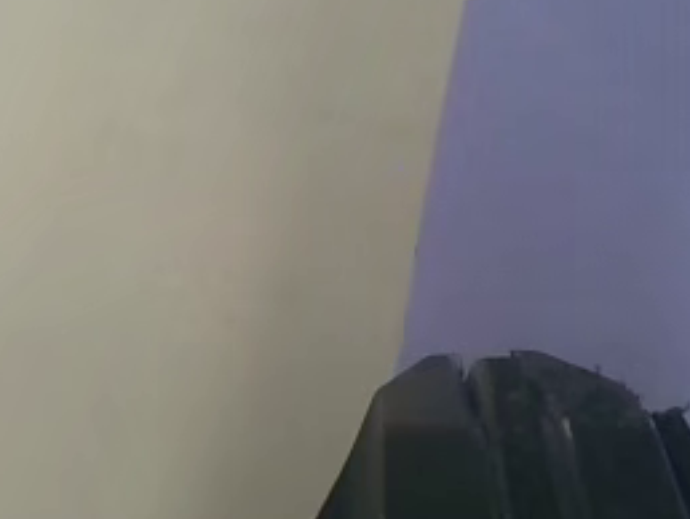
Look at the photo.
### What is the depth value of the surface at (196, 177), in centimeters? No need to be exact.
12 cm

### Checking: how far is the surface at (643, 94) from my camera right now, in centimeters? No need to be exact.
10 cm

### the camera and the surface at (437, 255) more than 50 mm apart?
Yes

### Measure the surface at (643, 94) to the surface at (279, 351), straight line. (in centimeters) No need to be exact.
4 cm

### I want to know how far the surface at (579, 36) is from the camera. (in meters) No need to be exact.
0.11 m

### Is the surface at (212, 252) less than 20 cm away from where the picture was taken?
Yes

